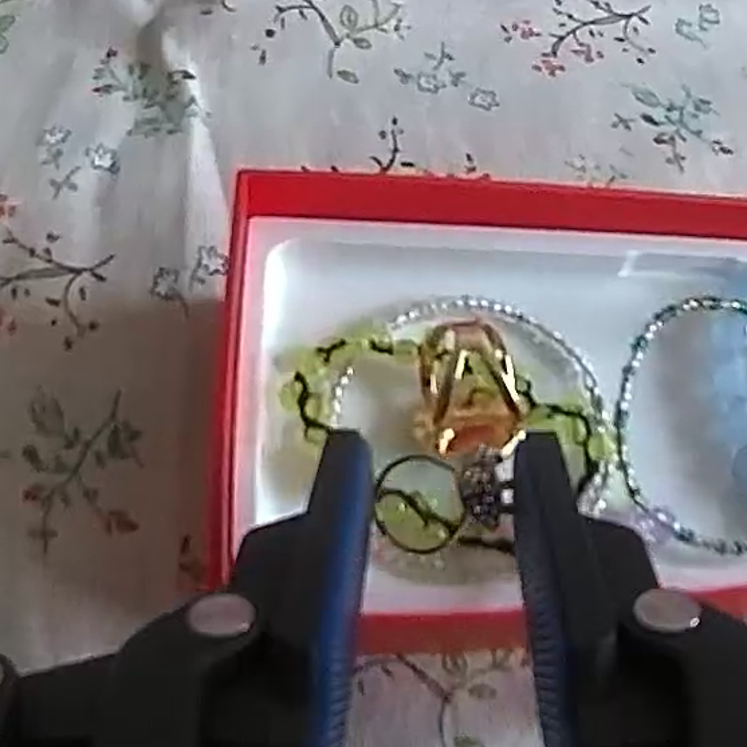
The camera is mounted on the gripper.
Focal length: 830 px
how far away is the red box from the camera in this shot
A: 7.0 inches
B: 10.1 inches
Answer: A: 7.0 inches
The small gold charm located at <474, 404>: how wide?
A: 1.5 inches
B: 0.8 inches
Answer: B: 0.8 inches
